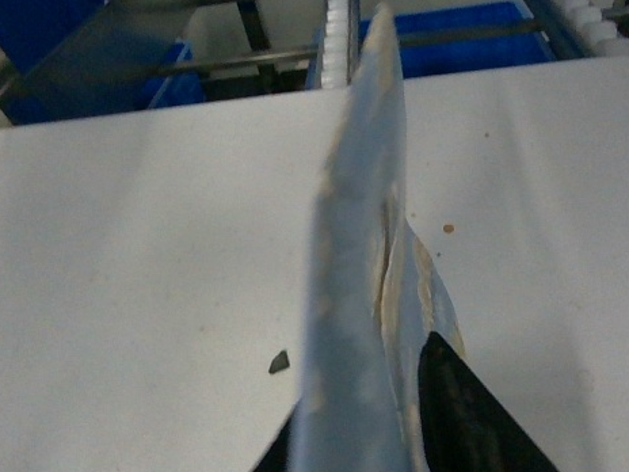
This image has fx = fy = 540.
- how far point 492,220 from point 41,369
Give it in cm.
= 22
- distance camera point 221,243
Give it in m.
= 0.28
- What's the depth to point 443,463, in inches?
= 3
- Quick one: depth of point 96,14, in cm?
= 50
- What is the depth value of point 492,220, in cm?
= 25
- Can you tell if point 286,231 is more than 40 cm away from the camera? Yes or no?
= No
